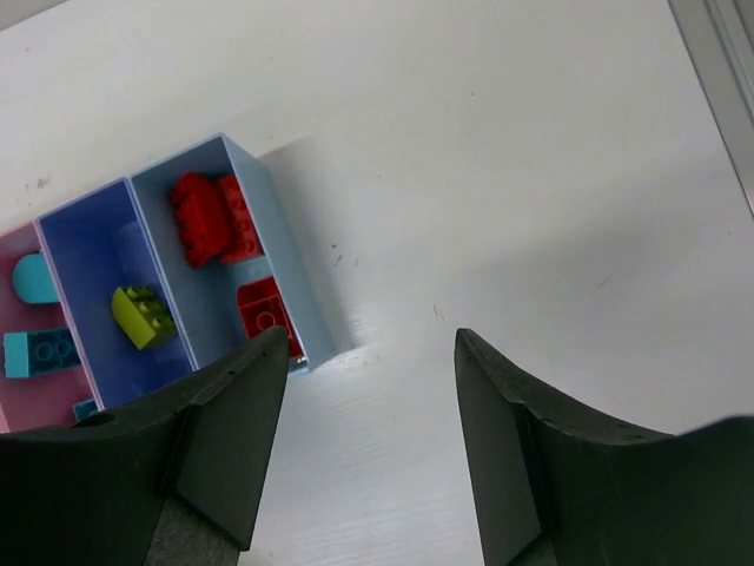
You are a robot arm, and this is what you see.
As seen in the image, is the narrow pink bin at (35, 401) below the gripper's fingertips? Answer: yes
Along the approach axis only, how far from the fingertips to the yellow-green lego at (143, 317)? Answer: 11.7 centimeters
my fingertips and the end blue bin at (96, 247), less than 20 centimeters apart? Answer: no
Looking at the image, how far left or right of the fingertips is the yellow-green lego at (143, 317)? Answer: left: 17.8 centimeters
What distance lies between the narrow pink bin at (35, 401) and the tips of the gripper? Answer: 33.0 centimeters
